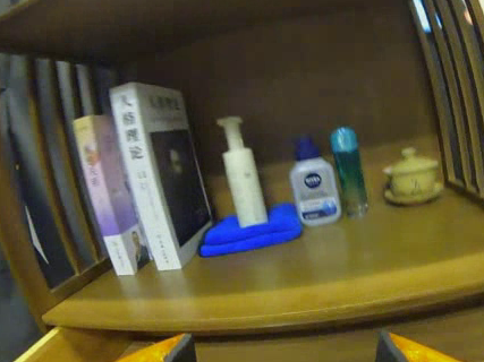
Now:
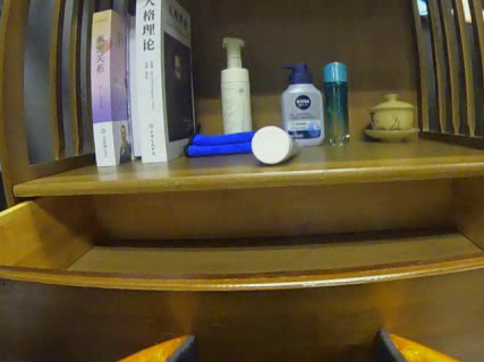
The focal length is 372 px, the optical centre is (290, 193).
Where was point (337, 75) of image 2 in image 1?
[345, 143]
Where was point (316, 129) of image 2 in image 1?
[331, 206]
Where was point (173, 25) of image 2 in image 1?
[161, 117]
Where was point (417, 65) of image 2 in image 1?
[433, 102]
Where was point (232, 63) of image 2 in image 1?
[233, 145]
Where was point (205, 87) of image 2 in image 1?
[213, 166]
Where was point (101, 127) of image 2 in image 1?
[111, 240]
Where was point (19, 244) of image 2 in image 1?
out of view
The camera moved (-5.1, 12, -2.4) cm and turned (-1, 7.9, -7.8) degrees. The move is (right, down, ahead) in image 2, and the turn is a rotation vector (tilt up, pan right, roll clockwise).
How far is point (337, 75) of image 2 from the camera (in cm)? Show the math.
In image 1: (345, 143)
Lens distortion: too large to triangulate
Depth by eye ≈ 52.4 cm
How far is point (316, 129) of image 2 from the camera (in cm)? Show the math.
In image 1: (331, 206)
Lens distortion: too large to triangulate
Depth by eye ≈ 53.4 cm
